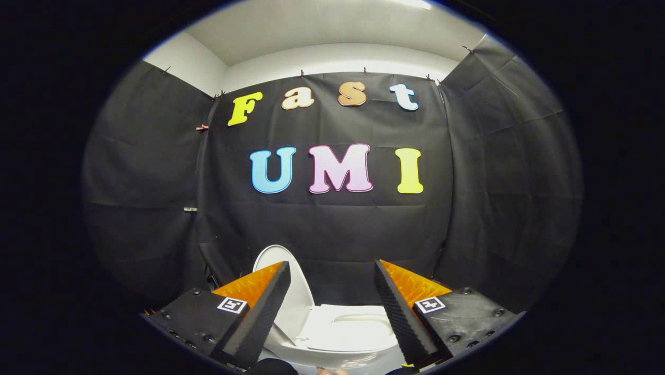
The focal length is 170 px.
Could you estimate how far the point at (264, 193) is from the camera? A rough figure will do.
roughly 101 centimeters
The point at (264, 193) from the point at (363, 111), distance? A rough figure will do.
roughly 88 centimeters
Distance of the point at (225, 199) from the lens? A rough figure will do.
roughly 103 centimeters
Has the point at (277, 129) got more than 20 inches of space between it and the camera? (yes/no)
yes
